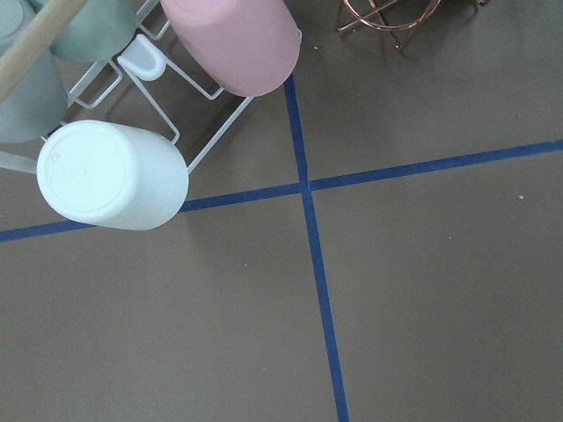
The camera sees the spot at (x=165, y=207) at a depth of 27.2cm.
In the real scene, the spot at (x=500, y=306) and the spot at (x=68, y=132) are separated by 37.5cm, point to point.
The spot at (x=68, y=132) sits 21.9cm from the camera.
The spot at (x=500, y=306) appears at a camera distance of 37.5cm.
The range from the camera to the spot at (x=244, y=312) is 37.9cm.
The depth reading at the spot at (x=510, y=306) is 37.5cm.
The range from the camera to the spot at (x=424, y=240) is 37.7cm.
